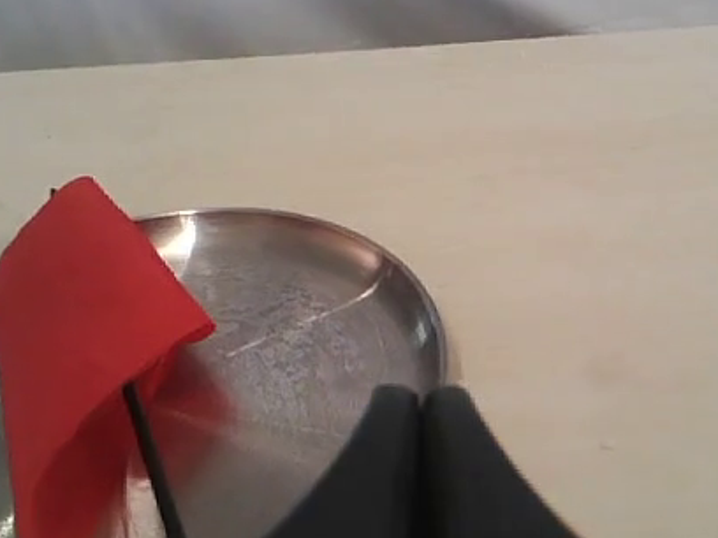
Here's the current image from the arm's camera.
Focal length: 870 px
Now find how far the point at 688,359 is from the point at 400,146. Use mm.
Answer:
Looks like 249 mm.
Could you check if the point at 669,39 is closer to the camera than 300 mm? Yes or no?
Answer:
No
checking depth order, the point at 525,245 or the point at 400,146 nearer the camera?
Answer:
The point at 525,245 is the nearer one.
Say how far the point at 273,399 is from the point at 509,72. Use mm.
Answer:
353 mm
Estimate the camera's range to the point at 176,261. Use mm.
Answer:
Maybe 465 mm.
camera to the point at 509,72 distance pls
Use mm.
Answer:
The point at 509,72 sits about 633 mm away.
